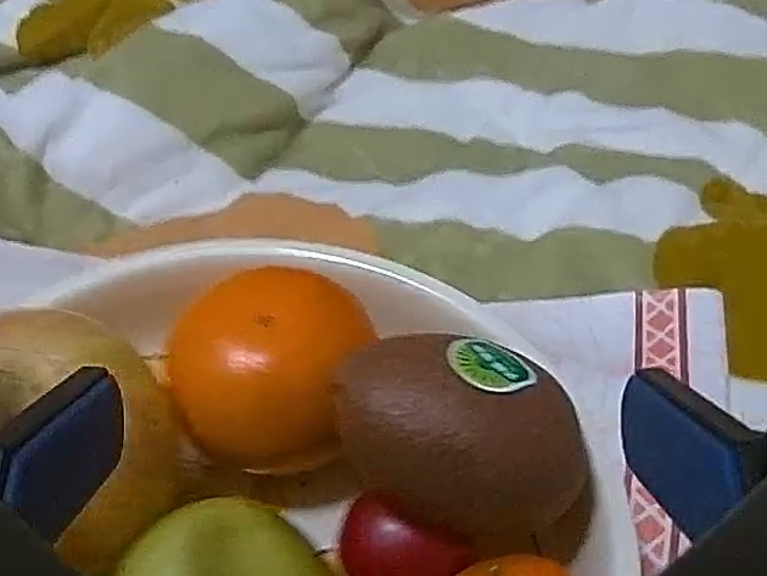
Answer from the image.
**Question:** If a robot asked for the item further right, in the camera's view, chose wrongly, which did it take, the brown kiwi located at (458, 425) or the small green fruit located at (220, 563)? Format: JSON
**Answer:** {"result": "the small green fruit"}

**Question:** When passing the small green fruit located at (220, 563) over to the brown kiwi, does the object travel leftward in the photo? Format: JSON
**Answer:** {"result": "no"}

